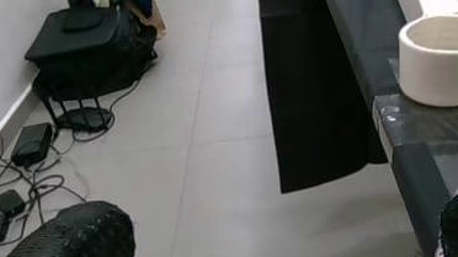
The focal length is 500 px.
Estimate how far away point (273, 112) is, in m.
0.922
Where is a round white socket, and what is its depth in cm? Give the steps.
Location: (451, 59)
Endpoints: (449, 15), (449, 106)
Apparent size = 106 − 15 = 91 px
Actual size ≈ 6.7 cm
Distance from the camera = focal length × actual size / apparent size = 500 × 6.7 / 91 = 36.8 cm
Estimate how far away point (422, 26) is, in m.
0.371
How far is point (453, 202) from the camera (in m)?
0.098
